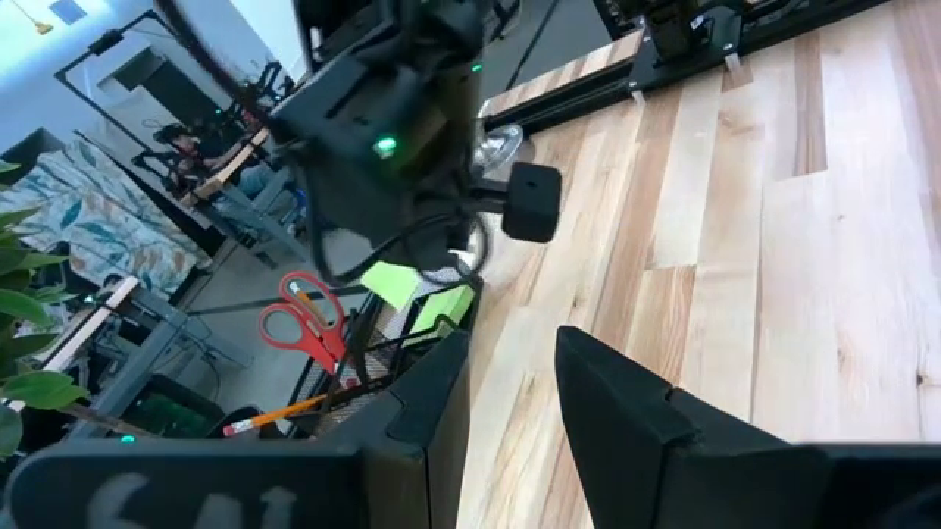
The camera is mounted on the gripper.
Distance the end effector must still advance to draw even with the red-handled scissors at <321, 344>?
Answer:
The red-handled scissors at <321, 344> is 0.292 metres ahead.
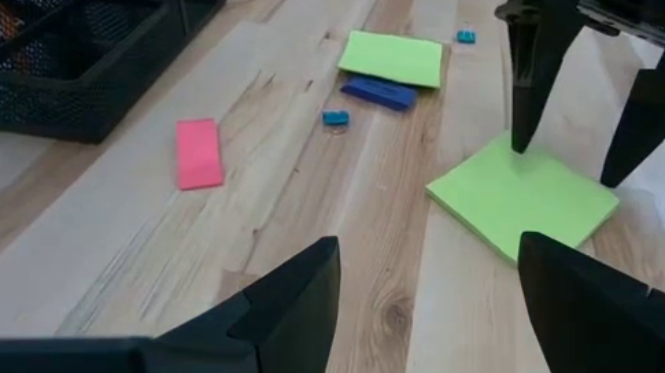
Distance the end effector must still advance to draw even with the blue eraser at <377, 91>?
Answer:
The blue eraser at <377, 91> is 0.207 metres ahead.
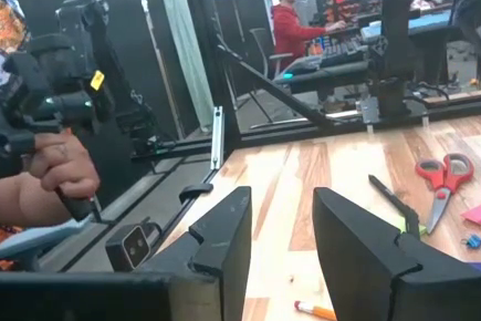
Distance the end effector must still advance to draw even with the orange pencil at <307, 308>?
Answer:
The orange pencil at <307, 308> is 0.157 metres ahead.
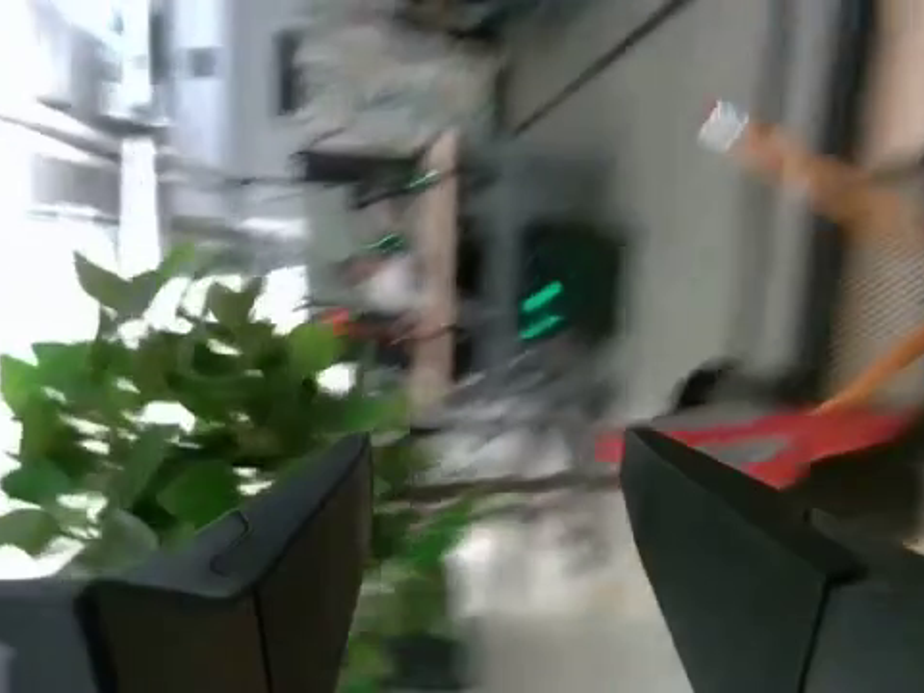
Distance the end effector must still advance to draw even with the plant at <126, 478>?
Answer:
The plant at <126, 478> is 0.096 metres ahead.
